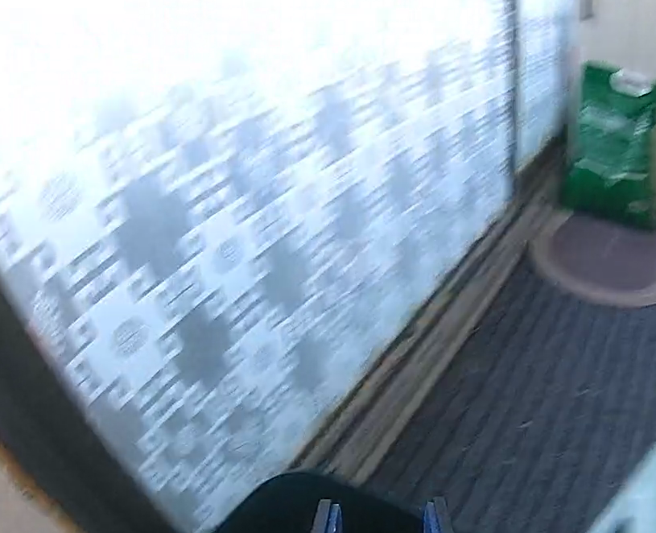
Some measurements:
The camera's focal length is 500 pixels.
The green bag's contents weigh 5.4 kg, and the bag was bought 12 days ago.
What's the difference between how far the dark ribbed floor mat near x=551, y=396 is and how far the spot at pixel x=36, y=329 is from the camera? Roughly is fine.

approx. 45 cm

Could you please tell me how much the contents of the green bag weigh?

The contents of the green bag weigh 5.4 kg.

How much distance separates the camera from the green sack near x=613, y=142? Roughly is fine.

approx. 110 cm

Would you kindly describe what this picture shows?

The picture shows a slightly blurry, tilted view of a bright patterned glass panel beside a dark ribbed floor covering, with a green bag in the far corner and part of a dark gripper at the bottom edge.

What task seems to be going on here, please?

No clear task can be made out, as the gripper does not appear to be holding anything and is simply near the glass panel and floor.

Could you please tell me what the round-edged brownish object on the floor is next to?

It is next to the green bag, just in front of it.

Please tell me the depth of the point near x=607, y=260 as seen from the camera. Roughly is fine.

approx. 102 cm

